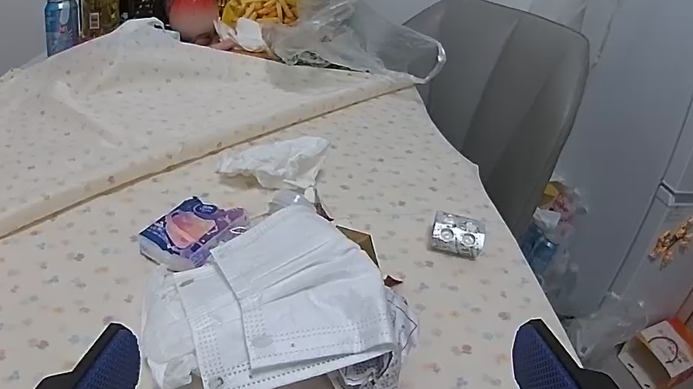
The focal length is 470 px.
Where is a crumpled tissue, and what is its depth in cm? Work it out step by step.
Location: (275, 160)
Edges: (221, 162), (322, 162)
Apparent size = 322 − 221 = 101 px
Physical size ≈ 9.1 cm
Distance from the camera = focal length × physical size ÷ apparent size = 470 × 9.1 ÷ 101 = 42.3 cm
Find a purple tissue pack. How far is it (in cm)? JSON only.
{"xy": [192, 230], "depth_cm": 32.7}
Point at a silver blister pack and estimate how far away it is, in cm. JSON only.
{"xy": [456, 234], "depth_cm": 35.7}
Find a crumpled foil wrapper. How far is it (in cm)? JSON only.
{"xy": [377, 378], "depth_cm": 22.6}
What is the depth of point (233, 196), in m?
0.405
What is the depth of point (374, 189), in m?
0.447
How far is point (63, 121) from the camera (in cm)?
49.7
